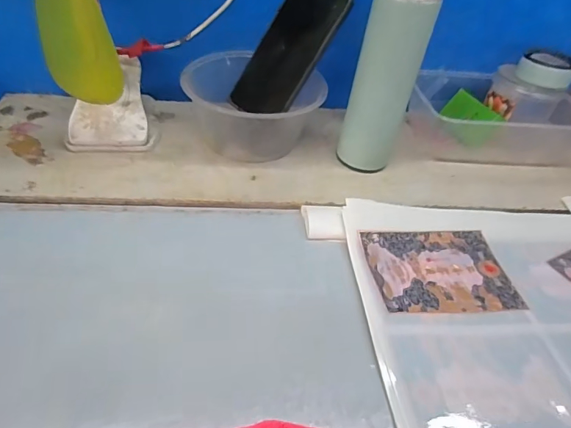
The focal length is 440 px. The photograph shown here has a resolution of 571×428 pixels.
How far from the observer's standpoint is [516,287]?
17.16 inches

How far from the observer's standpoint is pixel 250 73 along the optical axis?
50.9 cm

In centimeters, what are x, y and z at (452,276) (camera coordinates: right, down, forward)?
(15.8, 5.9, 43.2)

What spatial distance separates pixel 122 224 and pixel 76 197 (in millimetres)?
64

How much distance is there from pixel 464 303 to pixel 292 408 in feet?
0.627

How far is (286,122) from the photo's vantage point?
1.664ft

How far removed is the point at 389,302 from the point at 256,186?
192 mm

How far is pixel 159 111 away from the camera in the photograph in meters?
0.590

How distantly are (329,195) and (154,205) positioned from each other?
7.49 inches

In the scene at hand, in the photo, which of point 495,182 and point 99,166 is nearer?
point 99,166

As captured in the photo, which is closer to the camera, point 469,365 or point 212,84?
point 469,365

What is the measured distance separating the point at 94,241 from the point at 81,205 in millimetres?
58

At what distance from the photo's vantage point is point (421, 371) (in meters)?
0.345

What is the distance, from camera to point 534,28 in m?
0.609

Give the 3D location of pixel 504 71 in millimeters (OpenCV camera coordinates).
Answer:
(287, -189, 598)

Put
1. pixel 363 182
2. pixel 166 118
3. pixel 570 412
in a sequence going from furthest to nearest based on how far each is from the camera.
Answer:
pixel 166 118, pixel 363 182, pixel 570 412

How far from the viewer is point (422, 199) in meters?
0.505

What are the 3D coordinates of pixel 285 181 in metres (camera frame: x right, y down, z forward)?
(-0.001, -0.037, 0.500)

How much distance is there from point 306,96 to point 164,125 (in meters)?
0.183

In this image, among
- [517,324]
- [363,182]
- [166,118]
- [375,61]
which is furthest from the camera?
[166,118]

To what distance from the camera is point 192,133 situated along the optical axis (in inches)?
21.29

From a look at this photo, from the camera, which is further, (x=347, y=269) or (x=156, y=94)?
(x=156, y=94)

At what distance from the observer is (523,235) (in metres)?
0.489
